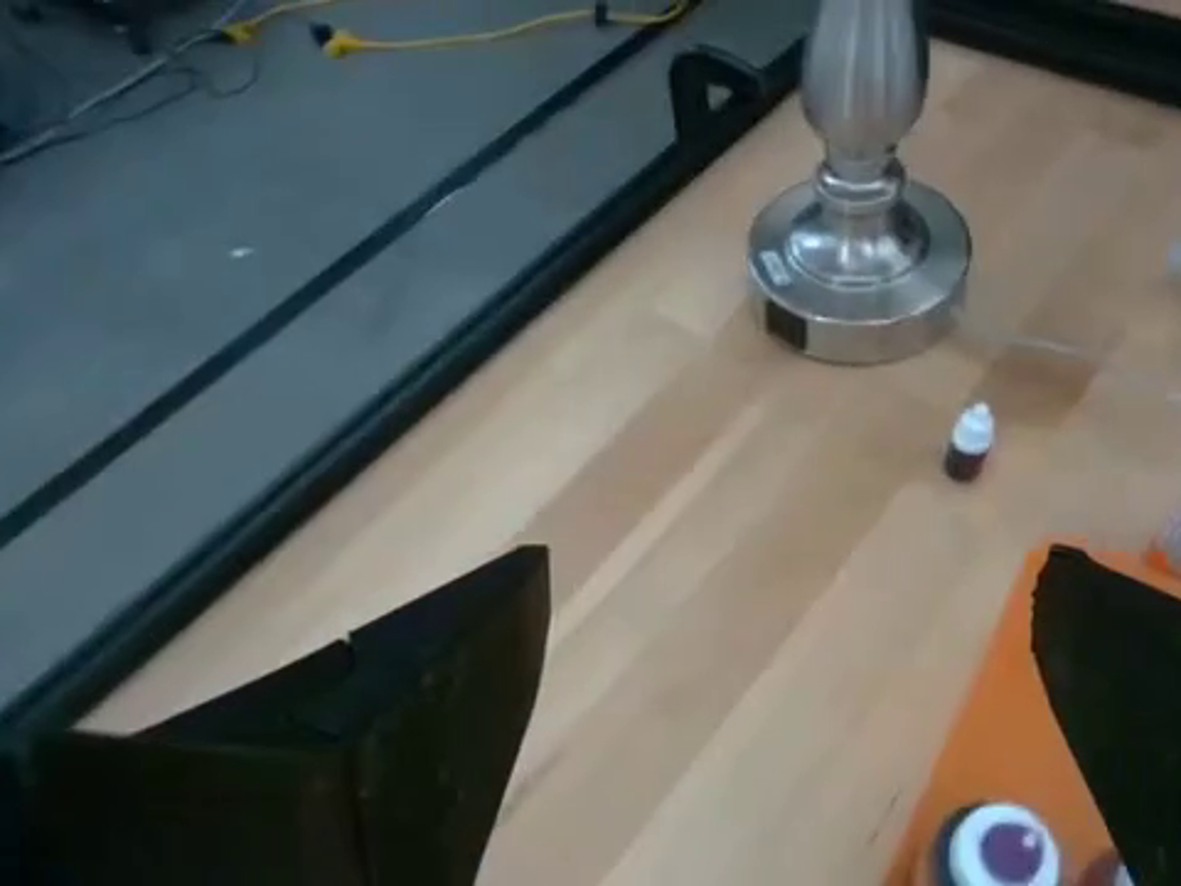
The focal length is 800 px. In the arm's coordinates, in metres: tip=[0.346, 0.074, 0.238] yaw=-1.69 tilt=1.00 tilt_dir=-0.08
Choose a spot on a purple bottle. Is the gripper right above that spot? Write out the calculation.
Purple bottle: pixel (1005, 847)
Spot straight below the gripper: below the image
Gap right in the image: about 0.069 m
Gap up in the image: about -0.004 m
Image right, in the arm's axes = (cos(yaw), sin(yaw)) = (cos(-1.69), sin(-1.69)) = (-0.119, -0.993)
Image up, in the arm's axes = (-sin(yaw), cos(yaw)) = (0.993, -0.119)
Move = gap right * image right + gap up * image up = 0.069 * (-0.119, -0.993) + (-0.004) * (0.993, -0.119) = (-0.012, -0.068) m
New position = tip + move = (0.346, 0.074) + (-0.012, -0.068) = (0.334, 0.006) m
Distance to move = sqrt((-0.012)^2 + (-0.068)^2) = 0.069 m
Lined up (within 0.02 m)? 0.069 >= 0.02, so no
